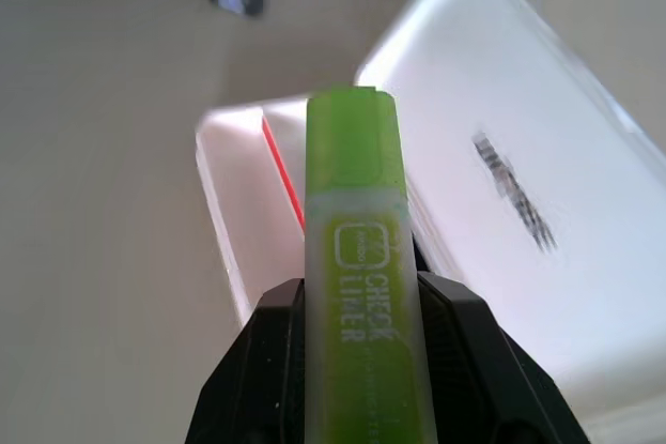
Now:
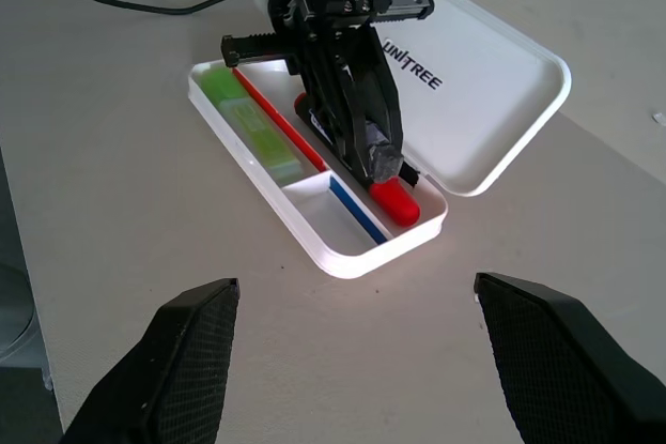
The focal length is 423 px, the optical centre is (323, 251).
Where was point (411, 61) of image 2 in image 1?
[514, 187]
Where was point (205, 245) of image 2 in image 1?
[161, 405]
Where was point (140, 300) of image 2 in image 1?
out of view
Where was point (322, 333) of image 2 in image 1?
out of view
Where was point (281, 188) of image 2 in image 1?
hidden
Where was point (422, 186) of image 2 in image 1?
hidden
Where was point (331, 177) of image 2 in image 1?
hidden
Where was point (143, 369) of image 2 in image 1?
on the gripper
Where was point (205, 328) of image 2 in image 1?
on the gripper
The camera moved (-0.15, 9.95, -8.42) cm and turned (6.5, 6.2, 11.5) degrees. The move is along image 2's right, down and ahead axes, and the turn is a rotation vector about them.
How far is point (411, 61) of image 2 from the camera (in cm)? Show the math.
Match in image 1: (514, 187)
Lens distortion: small
With the camera's turn undone = (514, 187) rotated by (-6.5, -6.2, -11.5) degrees = (448, 206)
Parallax in y = 206 - 61 = 145 px
Pixels from centre = 206 - 251 = -45 px
Depth = (focal length · move down - pixels from centre · move ahead) / parallax = (423 · 9.95 - (-45) · (-8.42)) / 145 = (4208.85 - 378.9) / 145 = 3829.95 / 145 = 26.4 cm
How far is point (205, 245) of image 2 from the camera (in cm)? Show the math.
Match in image 1: (161, 405)
Lens distortion: small
With the camera's turn undone = (161, 405) rotated by (-6.5, -6.2, -11.5) degrees = (139, 508)
Parallax in y = 508 - 245 = 263 px
Pixels from centre = 508 - 251 = 257 px
Depth = (focal length · move down - pixels from centre · move ahead) / parallax = (423 · 9.95 - 257 · (-8.42)) / 263 = (4208.85 - (-2163.94)) / 263 = 6372.79 / 263 = 24.2 cm
